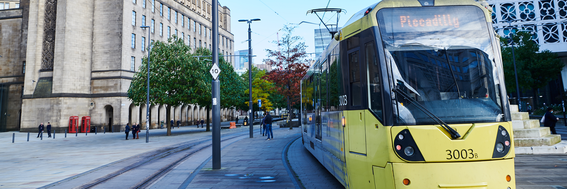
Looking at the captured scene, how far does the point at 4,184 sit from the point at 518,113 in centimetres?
1488

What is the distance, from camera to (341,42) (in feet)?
17.1

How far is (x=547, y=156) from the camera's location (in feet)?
30.8

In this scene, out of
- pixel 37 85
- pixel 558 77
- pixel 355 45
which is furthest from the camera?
pixel 558 77

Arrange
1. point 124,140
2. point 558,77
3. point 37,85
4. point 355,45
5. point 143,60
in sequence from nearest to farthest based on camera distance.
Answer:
1. point 355,45
2. point 124,140
3. point 143,60
4. point 37,85
5. point 558,77

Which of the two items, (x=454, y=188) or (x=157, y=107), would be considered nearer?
(x=454, y=188)

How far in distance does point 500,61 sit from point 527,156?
6962 mm

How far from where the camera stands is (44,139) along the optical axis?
2598cm

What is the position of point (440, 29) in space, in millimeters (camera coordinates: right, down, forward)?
(1996, -826, 4211)

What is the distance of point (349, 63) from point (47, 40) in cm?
4153

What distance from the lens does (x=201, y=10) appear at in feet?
190

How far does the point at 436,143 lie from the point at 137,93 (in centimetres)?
2506

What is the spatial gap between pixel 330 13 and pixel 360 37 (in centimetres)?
1289

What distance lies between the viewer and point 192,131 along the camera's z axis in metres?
34.1

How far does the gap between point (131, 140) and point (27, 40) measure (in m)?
29.1

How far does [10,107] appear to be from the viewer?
40.9 metres

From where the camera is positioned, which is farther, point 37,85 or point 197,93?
point 37,85

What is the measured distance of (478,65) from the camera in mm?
4137

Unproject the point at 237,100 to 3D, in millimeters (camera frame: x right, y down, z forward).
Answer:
(-4568, 591, 32625)

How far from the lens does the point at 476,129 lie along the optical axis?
153 inches

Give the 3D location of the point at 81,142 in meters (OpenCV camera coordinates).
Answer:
(-13.27, 3.14, 21.75)

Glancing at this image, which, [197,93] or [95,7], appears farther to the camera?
[95,7]

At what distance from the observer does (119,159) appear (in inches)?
463
